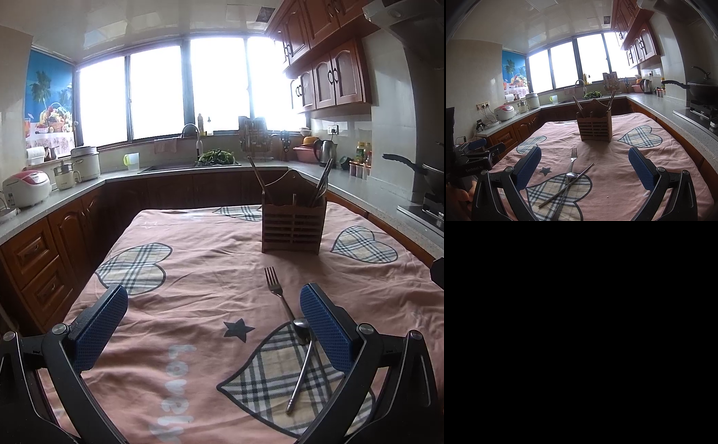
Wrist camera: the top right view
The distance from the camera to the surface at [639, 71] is 191.3 centimetres.
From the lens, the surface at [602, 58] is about 202.8 centimetres away.
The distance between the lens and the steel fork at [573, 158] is 37.1 centimetres.
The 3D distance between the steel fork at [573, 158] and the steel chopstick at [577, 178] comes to 10.6 centimetres.
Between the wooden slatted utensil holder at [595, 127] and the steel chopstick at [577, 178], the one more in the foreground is the steel chopstick.
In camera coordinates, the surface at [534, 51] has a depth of 214.7 centimetres.
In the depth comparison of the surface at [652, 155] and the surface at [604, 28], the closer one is the surface at [652, 155].
